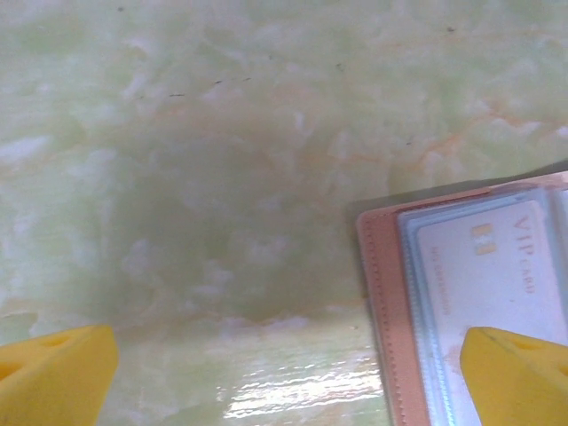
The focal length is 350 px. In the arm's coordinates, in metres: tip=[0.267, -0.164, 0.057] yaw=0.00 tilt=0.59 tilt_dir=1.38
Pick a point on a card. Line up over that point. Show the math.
Card: at (488, 266)
Spot straight below the gripper: (274, 294)
Error right in the image ≈ 0.087 m
Error up in the image ≈ 0.011 m
Image right, in the arm's axes = (cos(yaw), sin(yaw)) = (cos(0.00), sin(0.00)) = (1.000, 0.000)
Image up, in the arm's axes = (-sin(yaw), cos(yaw)) = (0.000, 1.000)
Move = error right × image right + error up × image up = 0.087 × (1.000, 0.000) + 0.011 × (0.000, 1.000) = (0.087, 0.011) m
Goal = tip + move = (0.267, -0.164) + (0.087, 0.011) = (0.354, -0.153) m
Distance to move = √(0.087² + 0.011²) = 0.088 m
Lined up before the move (within 0.02 m)? 0.088 ≥ 0.02, so no
